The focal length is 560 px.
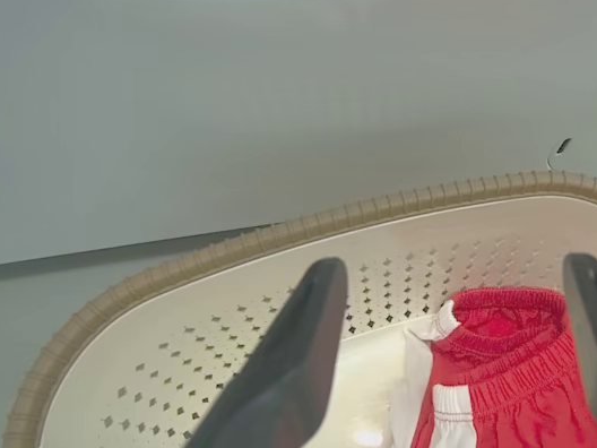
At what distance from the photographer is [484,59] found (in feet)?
0.656

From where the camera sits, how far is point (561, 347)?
23.9 cm

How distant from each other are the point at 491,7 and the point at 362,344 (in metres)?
0.198

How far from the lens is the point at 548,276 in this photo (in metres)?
0.270

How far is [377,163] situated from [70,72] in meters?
0.134

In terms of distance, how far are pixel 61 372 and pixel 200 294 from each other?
4.8cm

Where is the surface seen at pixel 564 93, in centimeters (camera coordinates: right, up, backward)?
(11.8, 5.8, -22.9)

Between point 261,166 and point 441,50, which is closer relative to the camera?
point 441,50

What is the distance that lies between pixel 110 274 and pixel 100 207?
0.252 ft

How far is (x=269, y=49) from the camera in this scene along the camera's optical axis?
0.188 meters

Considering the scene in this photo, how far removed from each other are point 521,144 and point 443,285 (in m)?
0.084

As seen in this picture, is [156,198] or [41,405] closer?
[41,405]

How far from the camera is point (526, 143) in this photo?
272mm

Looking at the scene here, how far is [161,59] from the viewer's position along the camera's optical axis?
0.190 metres

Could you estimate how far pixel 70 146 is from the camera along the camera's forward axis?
9.27 inches

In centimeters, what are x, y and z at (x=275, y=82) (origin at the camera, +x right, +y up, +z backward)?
(-0.8, 5.1, -20.5)

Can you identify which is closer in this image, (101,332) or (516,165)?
(101,332)

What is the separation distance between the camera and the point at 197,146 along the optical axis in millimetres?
243

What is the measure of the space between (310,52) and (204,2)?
3.9cm

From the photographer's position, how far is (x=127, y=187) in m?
0.270

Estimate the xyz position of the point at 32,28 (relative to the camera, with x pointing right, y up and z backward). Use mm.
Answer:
(-73, 55, -174)
